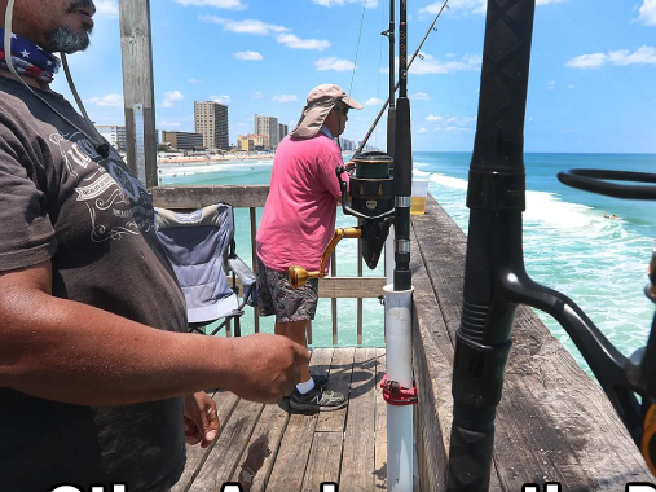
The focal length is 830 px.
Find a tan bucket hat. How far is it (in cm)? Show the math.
Location: (321, 109)
Edges: (293, 134), (343, 89)
Size in pixels = sqrt((343 - 293)**2 + (134 - 89)**2) = 67 px
Actual size ~ 29.9 cm
Depth = focal length * actual size / size in pixels = 830 * 29.9 / 67 = 370.4 cm
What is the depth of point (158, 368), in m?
1.22
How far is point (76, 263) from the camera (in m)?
1.31
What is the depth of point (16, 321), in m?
1.13
